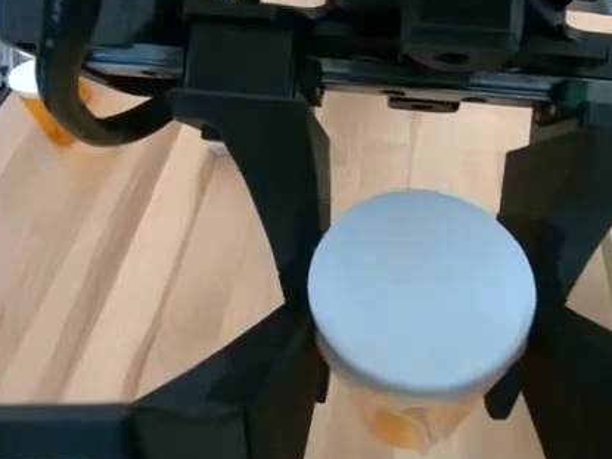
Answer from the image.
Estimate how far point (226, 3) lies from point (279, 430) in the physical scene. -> 8.4 cm.
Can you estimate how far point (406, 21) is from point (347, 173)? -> 36.9 cm.
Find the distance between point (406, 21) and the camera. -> 9.6 cm.
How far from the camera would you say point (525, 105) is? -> 12.2 cm.
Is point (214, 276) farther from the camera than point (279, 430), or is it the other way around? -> Point (214, 276).
